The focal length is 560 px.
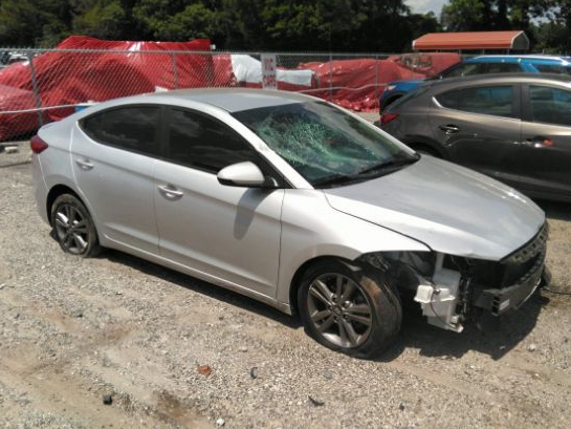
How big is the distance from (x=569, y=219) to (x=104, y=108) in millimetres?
4912

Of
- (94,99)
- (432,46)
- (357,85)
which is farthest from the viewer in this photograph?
(432,46)

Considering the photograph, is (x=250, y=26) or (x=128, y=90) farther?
(x=250, y=26)

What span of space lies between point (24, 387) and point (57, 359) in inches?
12.3

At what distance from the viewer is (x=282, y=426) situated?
9.52ft

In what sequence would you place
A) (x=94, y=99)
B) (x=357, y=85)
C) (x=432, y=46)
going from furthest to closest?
(x=432, y=46) > (x=357, y=85) > (x=94, y=99)

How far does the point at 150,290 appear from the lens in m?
4.49

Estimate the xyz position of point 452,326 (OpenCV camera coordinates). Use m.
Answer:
(0.97, 0.65, 3.24)

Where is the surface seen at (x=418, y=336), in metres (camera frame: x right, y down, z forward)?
(0.88, 0.80, 3.70)

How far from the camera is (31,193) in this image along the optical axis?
7462 mm

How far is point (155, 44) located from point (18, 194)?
782 cm

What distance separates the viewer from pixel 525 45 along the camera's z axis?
4102 cm

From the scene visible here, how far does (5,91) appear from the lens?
10186mm

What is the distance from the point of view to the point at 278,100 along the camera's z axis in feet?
14.5

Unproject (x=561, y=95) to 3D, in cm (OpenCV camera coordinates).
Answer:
(290, -125, 583)

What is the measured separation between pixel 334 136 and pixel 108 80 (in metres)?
8.42

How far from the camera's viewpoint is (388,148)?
443 centimetres

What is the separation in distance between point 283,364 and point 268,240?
2.52 ft

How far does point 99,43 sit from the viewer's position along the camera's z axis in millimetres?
13381

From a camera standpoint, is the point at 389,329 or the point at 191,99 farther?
the point at 191,99

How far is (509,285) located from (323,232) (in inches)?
44.9

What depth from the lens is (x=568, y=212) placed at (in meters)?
6.33
